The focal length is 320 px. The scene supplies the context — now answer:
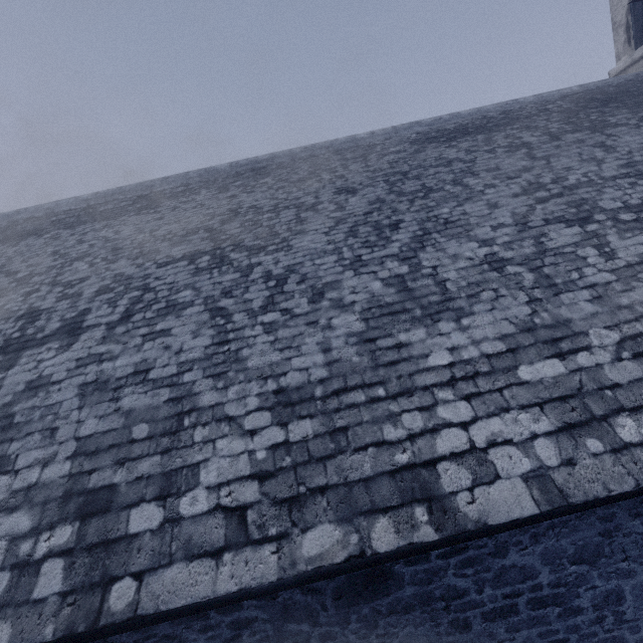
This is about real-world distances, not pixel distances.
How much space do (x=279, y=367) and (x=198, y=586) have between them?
7.68ft

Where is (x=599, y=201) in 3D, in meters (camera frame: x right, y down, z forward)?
(4.92, -2.13, 5.70)

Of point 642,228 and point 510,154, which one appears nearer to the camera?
point 642,228

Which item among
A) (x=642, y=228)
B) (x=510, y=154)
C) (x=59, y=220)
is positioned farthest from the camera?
(x=59, y=220)

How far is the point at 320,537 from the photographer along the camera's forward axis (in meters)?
3.04

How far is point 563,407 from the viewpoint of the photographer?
3.54 m

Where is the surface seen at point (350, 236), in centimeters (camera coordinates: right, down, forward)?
(53, -157, 596)

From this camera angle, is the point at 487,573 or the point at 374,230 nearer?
the point at 487,573

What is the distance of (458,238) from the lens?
5.53 metres

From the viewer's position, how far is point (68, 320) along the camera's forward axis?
5547 mm

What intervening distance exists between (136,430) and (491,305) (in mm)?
4991

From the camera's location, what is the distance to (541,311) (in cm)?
437

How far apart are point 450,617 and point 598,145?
8.97m

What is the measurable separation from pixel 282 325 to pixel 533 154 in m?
6.73

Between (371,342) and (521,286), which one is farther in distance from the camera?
(521,286)

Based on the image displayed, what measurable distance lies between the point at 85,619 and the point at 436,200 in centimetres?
752

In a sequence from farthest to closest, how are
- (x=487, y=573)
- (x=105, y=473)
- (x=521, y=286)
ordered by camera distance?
(x=521, y=286) > (x=105, y=473) > (x=487, y=573)

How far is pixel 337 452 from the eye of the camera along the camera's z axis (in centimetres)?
353

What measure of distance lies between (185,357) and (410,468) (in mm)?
3315

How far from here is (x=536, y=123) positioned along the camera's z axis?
26.3ft

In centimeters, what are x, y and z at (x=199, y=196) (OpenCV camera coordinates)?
(-308, -316, 812)

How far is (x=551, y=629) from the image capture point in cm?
332

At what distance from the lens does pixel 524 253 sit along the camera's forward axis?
5105 mm
